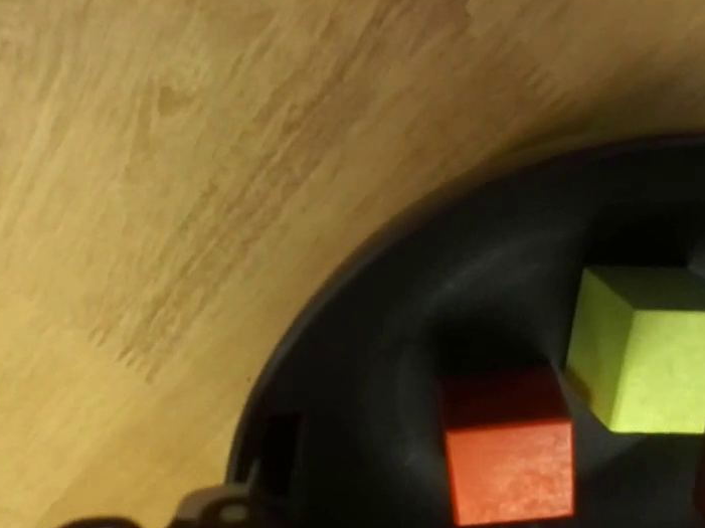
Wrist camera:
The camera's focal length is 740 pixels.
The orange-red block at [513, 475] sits 7.4 in from the camera.
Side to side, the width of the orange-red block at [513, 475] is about 1.3 in.
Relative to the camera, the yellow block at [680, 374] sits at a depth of 7.0 in.
